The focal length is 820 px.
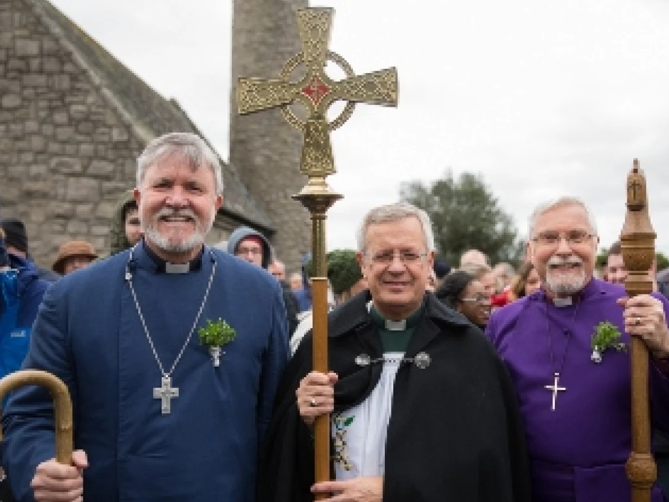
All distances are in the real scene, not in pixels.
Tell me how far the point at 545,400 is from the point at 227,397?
1359 millimetres

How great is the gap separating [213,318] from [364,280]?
2.32 metres

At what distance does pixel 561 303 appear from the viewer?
12.2 ft

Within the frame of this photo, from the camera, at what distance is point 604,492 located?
3.36 metres

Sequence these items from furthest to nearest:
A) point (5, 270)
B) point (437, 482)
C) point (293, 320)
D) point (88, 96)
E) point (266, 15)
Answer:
1. point (266, 15)
2. point (88, 96)
3. point (293, 320)
4. point (5, 270)
5. point (437, 482)

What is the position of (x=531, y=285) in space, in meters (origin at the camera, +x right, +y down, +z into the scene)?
(1.63, 0.28, 6.74)

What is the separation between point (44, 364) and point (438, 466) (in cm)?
157

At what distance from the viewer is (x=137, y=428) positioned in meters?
3.02

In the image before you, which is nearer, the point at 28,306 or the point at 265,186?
the point at 28,306

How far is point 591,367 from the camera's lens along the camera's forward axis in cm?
350

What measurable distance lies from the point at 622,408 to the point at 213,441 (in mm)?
1711

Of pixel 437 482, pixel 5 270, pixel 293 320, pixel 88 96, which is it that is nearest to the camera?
pixel 437 482

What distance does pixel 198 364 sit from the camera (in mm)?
3136

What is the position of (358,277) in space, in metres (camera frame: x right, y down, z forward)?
(0.15, 0.17, 5.36)

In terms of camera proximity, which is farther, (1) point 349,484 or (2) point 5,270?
(2) point 5,270

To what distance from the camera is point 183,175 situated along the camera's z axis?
10.4 feet

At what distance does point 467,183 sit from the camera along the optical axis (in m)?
49.8

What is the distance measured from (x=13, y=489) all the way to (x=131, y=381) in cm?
56

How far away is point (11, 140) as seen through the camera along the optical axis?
1209 centimetres

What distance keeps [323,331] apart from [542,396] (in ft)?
3.33

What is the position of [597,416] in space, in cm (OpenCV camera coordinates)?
(111, 70, 342)

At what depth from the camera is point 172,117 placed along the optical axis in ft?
56.3

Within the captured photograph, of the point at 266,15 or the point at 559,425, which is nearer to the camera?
the point at 559,425
